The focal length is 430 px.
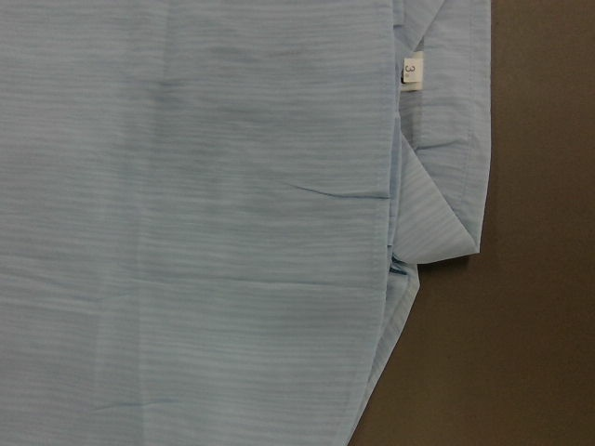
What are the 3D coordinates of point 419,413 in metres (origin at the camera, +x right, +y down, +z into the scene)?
(0.071, 0.112, 0.250)

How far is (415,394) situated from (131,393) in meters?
0.173

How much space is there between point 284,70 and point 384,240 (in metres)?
0.126

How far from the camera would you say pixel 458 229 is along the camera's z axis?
248mm

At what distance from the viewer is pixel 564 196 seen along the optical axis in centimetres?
25.2

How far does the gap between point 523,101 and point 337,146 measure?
0.115 m

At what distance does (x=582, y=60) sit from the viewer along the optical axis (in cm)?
25.8

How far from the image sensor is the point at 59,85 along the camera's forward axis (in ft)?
0.963

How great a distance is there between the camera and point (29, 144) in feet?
0.952

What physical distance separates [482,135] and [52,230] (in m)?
0.279

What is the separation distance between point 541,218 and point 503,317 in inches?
2.45

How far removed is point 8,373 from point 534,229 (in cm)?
33.6

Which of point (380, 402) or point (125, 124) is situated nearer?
point (380, 402)

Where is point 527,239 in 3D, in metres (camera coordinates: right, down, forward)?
(0.135, 0.010, 0.253)

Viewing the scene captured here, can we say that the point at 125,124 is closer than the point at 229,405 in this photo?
No

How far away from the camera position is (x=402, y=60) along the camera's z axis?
0.882ft

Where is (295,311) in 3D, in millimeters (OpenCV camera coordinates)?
(-2, 55, 262)

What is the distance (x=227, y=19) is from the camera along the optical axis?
0.284 m

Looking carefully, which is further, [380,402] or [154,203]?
[154,203]

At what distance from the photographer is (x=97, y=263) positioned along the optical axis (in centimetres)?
27.7

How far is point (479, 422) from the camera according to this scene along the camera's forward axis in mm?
246
